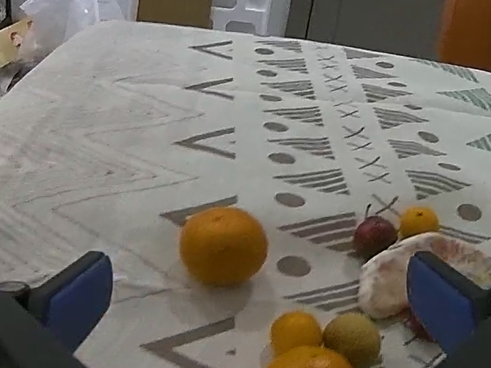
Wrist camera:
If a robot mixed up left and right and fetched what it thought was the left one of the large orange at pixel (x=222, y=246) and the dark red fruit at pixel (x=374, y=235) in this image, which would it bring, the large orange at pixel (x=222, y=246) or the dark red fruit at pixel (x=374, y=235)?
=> the dark red fruit
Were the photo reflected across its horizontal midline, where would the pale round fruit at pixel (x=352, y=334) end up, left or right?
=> right
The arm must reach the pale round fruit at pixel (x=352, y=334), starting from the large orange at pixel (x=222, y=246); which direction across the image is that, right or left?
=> right
